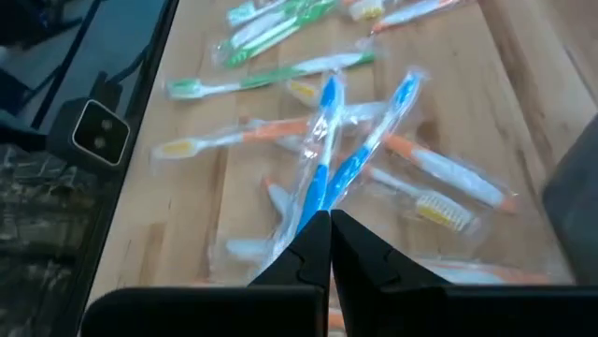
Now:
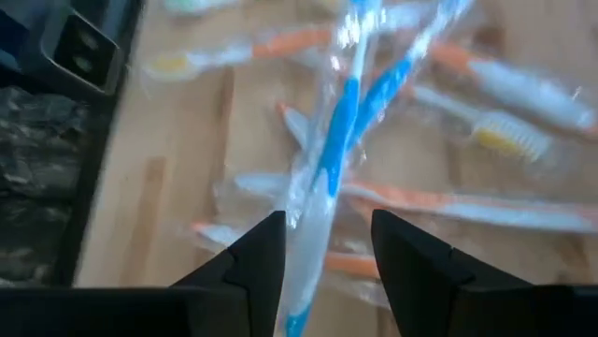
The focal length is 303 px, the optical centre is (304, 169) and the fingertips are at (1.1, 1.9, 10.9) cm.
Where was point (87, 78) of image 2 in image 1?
[101, 155]
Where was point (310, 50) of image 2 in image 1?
[291, 137]
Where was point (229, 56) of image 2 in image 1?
[224, 140]
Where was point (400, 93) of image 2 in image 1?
[360, 173]
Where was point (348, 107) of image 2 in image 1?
[319, 184]
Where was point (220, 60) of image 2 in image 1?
[217, 143]
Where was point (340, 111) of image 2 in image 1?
[313, 187]
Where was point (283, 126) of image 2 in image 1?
[268, 199]
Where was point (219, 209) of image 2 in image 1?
[212, 269]
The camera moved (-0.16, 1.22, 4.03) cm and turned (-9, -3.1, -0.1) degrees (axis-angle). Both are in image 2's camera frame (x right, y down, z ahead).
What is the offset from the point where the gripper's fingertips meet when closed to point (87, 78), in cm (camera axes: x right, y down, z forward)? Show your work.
In image 1: (101, 155)
Lens distortion: small
Without the rotation = (101, 155) rotated by (9, 3.1, 0.1) degrees = (120, 108)
Parallax in x = 120 - 87 = 33 px
Pixels from centre = 120 - 304 = -184 px
Depth = (focal length · move right - pixels from centre · move ahead) / parallax = (303 · (-0.16) - (-184) · 4.03) / 33 = (-48.48 - (-741.52)) / 33 = 693.04 / 33 = 21.0 cm
Right of the camera ≈ -15.3 cm
Down from the camera ≈ -6.4 cm
From the fingertips = (right, down, depth) - fingertips = (-15.3, -6.4, 21.0) - (1.1, 1.9, 10.9) = (-16.4, -8.3, 10.1) cm
Between the fingers? no
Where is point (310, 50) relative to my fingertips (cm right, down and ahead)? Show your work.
In image 1: (291, 137)
Lens distortion: small
Without the rotation = (291, 137) rotated by (9, 3.1, 0.1) degrees = (307, 88)
Parallax in y = 88 - 50 = 38 px
Pixels from centre = 88 - 169 = -81 px
Depth = (focal length · move down - pixels from centre · move ahead) / parallax = (303 · 1.22 - (-81) · 4.03) / 38 = (369.66 - (-326.43)) / 38 = 696.09 / 38 = 18.3 cm
Right of the camera = (x - centre x) · depth / focal length = (310 - 304) · 18.3 / 303 = 0.4 cm
Down from the camera = (y - centre y) · depth / focal length = (50 - 169) · 18.3 / 303 = -7.2 cm
From the fingertips = (right, down, depth) - fingertips = (0.4, -7.2, 18.3) - (1.1, 1.9, 10.9) = (-0.7, -9.1, 7.4) cm
Between the fingers? no
